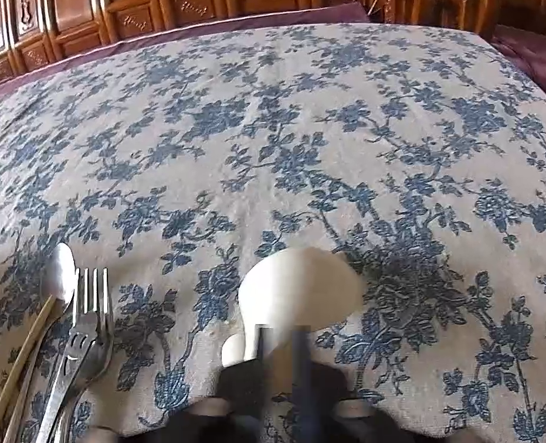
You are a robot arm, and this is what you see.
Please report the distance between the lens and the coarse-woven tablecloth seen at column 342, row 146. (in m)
0.252 m.
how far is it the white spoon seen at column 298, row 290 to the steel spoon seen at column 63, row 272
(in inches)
~5.8 in
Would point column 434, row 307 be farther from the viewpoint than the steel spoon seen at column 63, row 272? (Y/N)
N
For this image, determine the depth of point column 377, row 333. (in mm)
I'd say 151 mm.
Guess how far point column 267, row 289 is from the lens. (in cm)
About 13.3 cm.
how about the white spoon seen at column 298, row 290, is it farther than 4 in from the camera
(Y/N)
Y
